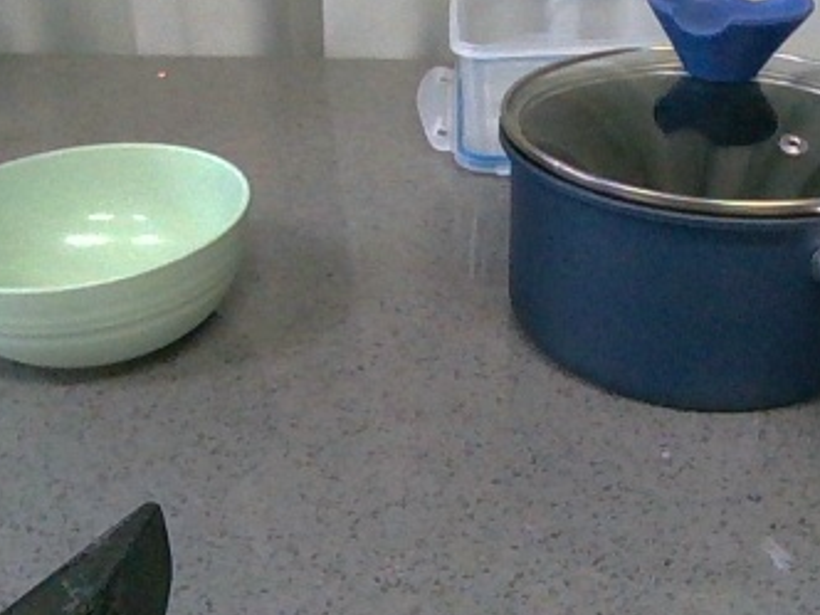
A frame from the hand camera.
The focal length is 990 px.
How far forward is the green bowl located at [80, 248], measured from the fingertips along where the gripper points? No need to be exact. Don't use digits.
Thirteen inches.
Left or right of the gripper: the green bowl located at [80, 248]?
Left.
